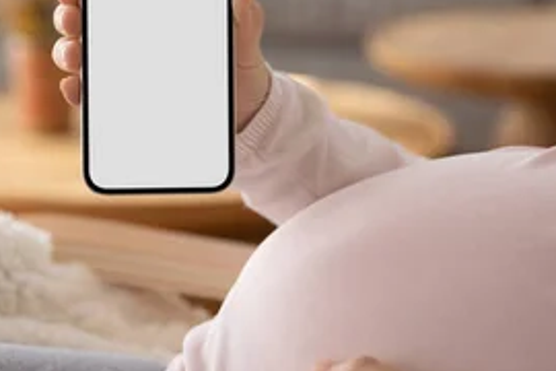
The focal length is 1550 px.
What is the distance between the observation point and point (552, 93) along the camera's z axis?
2.18 m

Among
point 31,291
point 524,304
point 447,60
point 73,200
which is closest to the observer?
point 524,304

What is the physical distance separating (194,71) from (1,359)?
0.25 metres

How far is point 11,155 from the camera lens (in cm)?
199

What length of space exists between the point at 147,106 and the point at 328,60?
2182 mm

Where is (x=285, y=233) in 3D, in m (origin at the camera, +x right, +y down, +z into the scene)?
(0.00, 0.03, 0.85)

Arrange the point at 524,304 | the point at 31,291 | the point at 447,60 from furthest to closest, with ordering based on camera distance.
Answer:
the point at 447,60 > the point at 31,291 > the point at 524,304

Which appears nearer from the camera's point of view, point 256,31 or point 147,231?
point 256,31

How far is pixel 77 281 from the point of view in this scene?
1.09 metres

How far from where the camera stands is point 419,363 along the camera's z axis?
2.49 ft

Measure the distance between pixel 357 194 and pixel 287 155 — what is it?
0.16ft

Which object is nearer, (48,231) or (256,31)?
(256,31)

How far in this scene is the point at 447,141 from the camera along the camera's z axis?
6.84 feet

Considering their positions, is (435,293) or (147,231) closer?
(435,293)

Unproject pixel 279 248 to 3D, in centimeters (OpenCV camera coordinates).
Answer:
(0, 3, 84)

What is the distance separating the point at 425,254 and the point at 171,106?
0.15 meters

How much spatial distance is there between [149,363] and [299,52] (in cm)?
205

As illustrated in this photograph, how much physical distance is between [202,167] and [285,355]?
0.34 ft

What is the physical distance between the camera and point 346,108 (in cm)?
222

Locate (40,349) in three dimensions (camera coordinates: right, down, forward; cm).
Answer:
(-15, 10, 96)

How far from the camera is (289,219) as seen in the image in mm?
888

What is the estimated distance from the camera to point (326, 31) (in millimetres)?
2939

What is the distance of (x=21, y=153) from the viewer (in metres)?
2.00
